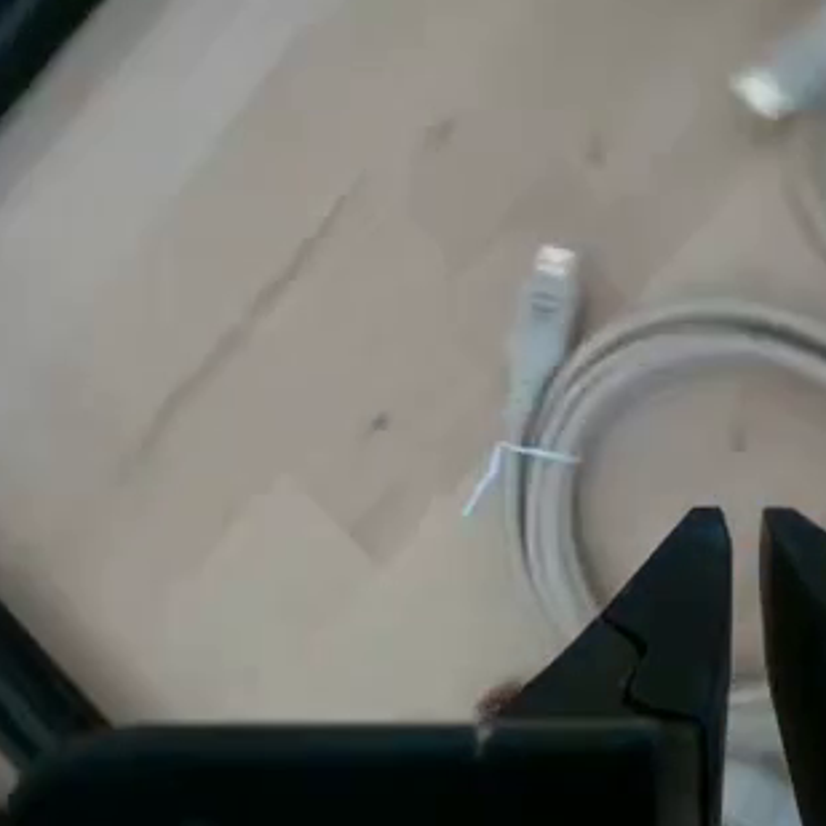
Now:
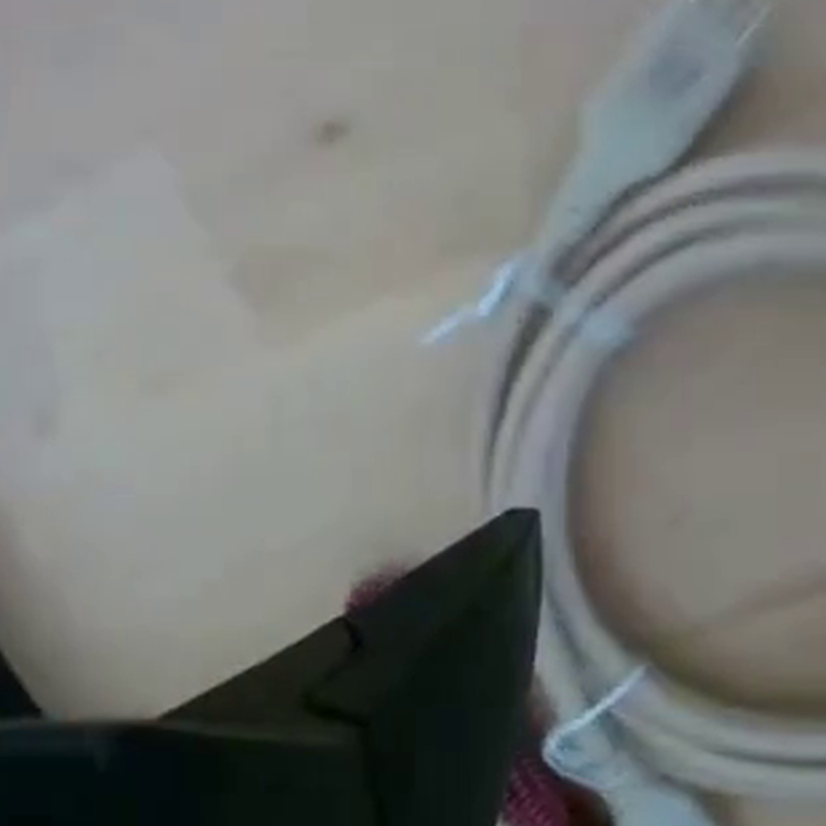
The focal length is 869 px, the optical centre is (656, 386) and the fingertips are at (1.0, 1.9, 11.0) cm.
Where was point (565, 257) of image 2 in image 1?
[527, 431]
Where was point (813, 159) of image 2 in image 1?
[642, 316]
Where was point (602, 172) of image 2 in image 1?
[529, 374]
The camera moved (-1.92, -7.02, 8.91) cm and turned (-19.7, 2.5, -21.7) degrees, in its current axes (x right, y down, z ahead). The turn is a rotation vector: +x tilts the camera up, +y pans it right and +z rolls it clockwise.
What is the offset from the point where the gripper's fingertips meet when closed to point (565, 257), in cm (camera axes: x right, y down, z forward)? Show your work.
Match in image 1: (527, 431)
Lens distortion: small
Corrected for the turn = (527, 431) rotated by (19.7, -2.5, 21.7) degrees = (531, 68)
Shift in y = 68 - 257 = -189 px
Pixels from centre = 68 - 386 = -318 px
Depth = (focal length × move down - pixels from centre × move ahead) / shift = (869 × (-7.02) - (-318) × 8.91) / (-189) = (-6100.38 - (-2833.38)) / (-189) = -3267 / (-189) = 17.3 cm
Right of the camera = (x - centre x) × depth / focal length = (565 - 656) × 17.3 / 869 = -1.8 cm
Down from the camera = (y - centre y) × depth / focal length = (257 - 386) × 17.3 / 869 = -2.6 cm
From the fingertips = (right, down, depth) - fingertips = (-1.8, -2.6, 17.3) - (1.0, 1.9, 11.0) = (-2.8, -4.5, 6.3) cm
Between the fingers? no
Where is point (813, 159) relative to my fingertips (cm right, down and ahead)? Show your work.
Match in image 1: (642, 316)
Lens distortion: small
Corrected for the turn = (642, 316) rotated by (19.7, -2.5, 21.7) degrees = (691, -7)
Shift in y = -7 - 159 = -166 px
Pixels from centre = -7 - 386 = -393 px
Depth = (focal length × move down - pixels from centre × move ahead) / shift = (869 × (-7.02) - (-393) × 8.91) / (-166) = (-6100.38 - (-3501.63)) / (-166) = -2598.75 / (-166) = 15.7 cm
Right of the camera = (x - centre x) × depth / focal length = (813 - 656) × 15.7 / 869 = 2.8 cm
Down from the camera = (y - centre y) × depth / focal length = (159 - 386) × 15.7 / 869 = -4.1 cm
From the fingertips = (right, down, depth) - fingertips = (2.8, -4.1, 15.7) - (1.0, 1.9, 11.0) = (1.8, -6.0, 4.7) cm
Between the fingers? no
